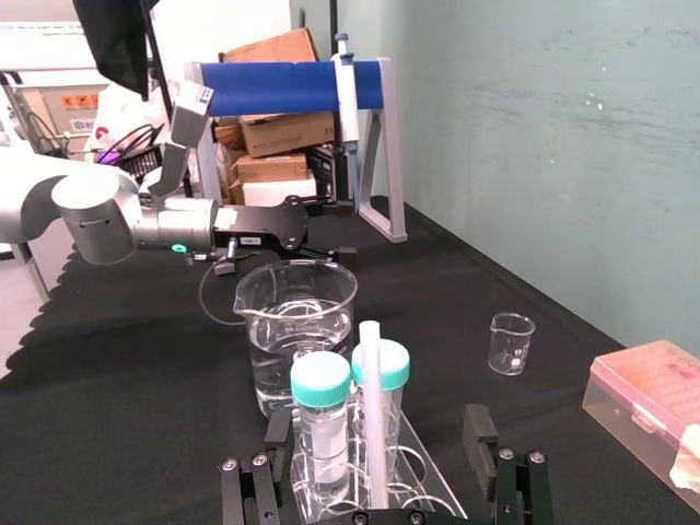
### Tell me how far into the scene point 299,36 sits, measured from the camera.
65.8 in.

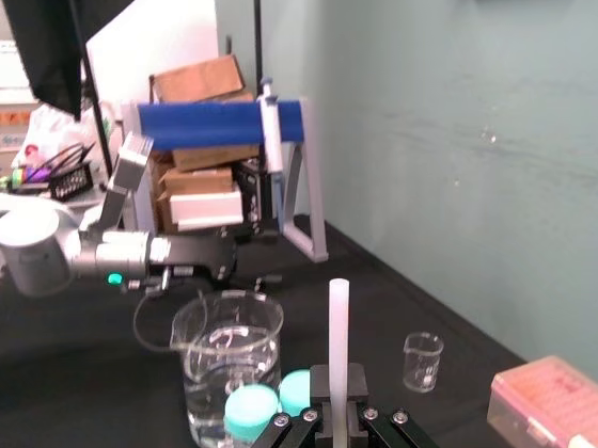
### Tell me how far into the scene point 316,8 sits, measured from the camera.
55.3 in.

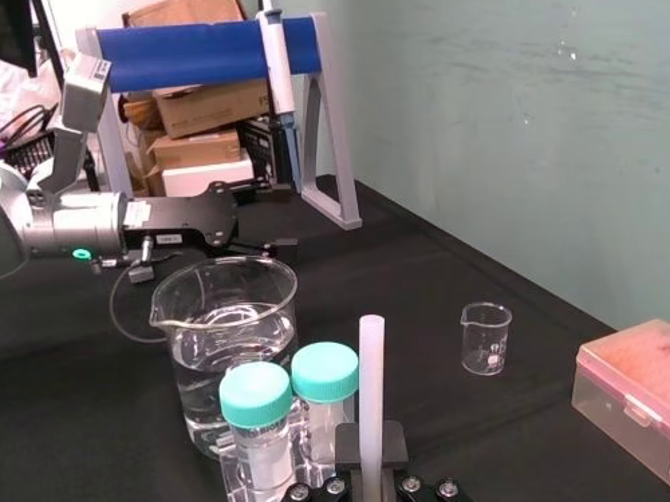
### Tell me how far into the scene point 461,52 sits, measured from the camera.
39.6 in.

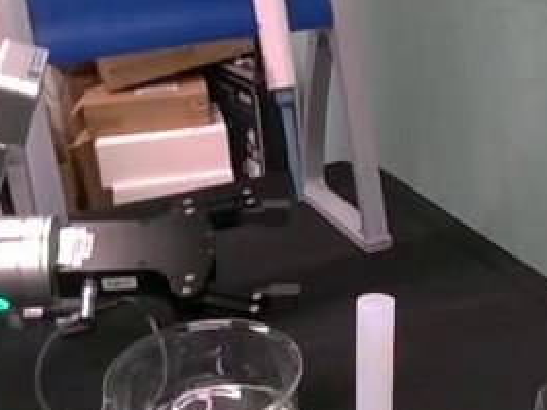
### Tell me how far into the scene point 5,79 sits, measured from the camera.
16.2 in.

